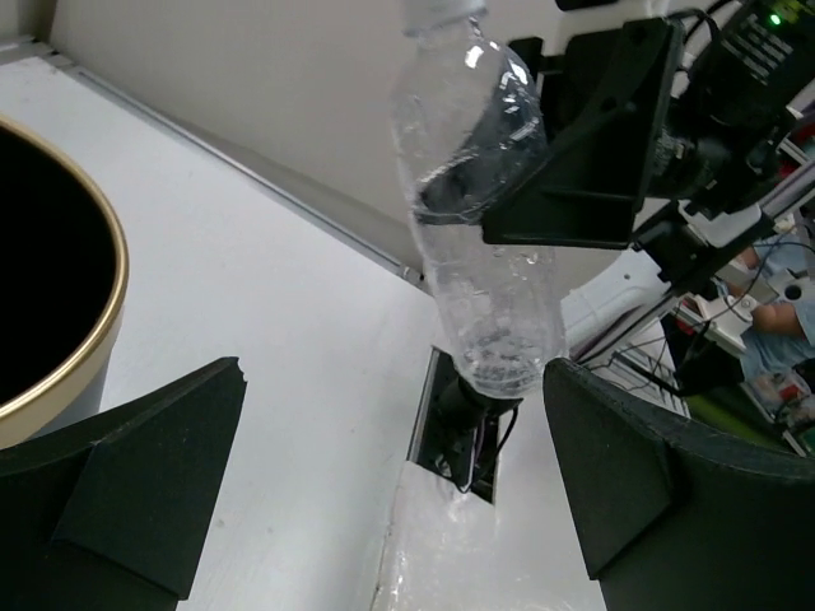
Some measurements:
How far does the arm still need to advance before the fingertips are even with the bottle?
110 millimetres
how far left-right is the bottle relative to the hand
right 28 millimetres
